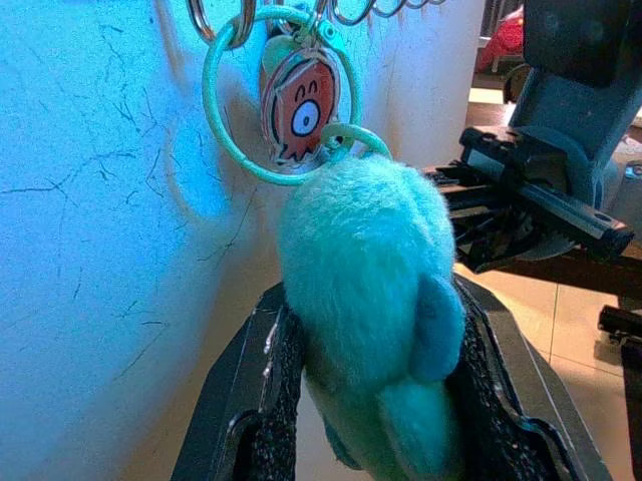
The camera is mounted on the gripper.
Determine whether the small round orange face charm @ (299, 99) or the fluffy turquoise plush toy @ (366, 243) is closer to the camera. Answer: The fluffy turquoise plush toy
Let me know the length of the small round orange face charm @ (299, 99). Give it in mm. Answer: 32 mm
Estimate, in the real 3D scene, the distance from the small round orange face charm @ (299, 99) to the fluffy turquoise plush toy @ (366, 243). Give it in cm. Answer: 5.5 cm
